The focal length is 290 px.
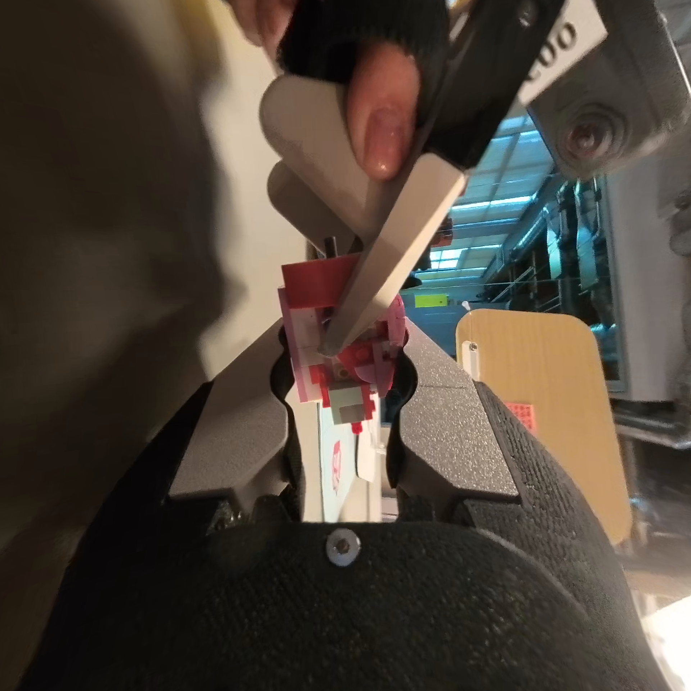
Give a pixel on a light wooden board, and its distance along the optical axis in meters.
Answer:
(523, 374), 0.460 meters

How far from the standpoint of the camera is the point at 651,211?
2439 mm

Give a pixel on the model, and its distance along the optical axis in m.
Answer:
(310, 295), 0.102 m

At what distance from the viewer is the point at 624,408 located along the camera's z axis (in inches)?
107.00

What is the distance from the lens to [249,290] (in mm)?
141

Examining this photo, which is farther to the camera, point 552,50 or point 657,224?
point 657,224

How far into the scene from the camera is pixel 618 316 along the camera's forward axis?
2483mm

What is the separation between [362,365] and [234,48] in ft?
0.52

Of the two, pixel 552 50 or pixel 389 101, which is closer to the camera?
pixel 389 101

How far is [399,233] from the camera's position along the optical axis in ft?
0.27

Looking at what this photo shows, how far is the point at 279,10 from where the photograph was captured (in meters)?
0.09

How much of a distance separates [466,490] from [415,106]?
0.10 meters

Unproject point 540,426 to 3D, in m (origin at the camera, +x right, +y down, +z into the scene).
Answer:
(0.295, 0.122, 0.438)

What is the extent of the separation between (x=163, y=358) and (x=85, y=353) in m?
0.02

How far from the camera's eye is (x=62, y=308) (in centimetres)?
6.7

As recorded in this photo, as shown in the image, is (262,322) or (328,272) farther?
(262,322)

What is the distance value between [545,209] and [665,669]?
17.061ft

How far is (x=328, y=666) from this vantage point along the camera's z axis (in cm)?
3.8

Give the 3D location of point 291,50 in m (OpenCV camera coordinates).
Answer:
(-0.015, -0.082, 0.081)
